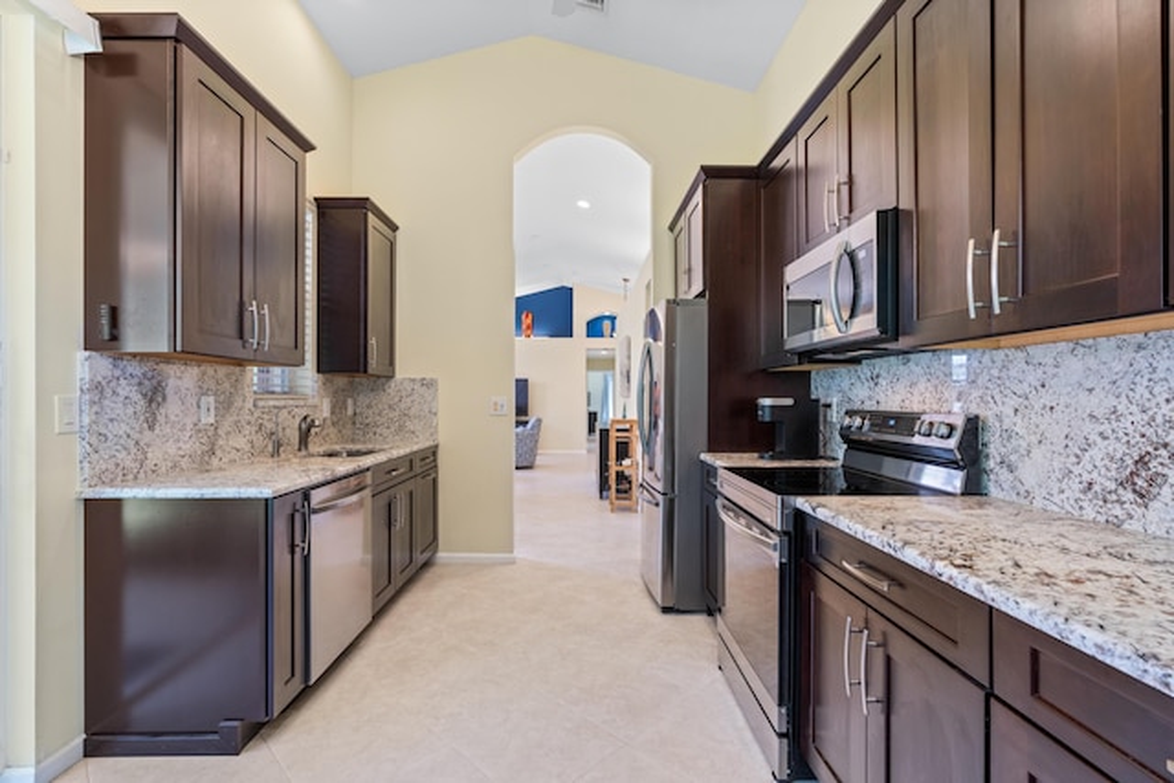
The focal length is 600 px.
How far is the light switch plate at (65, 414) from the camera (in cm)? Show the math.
Opposite edges: (66, 394), (66, 434)
Physical size ≈ 12.5 cm
Size in the image = 434 − 394 = 40 px
Depth = focal length × physical size ÷ size in the image = 600 × 12.5 ÷ 40 = 187.5 cm
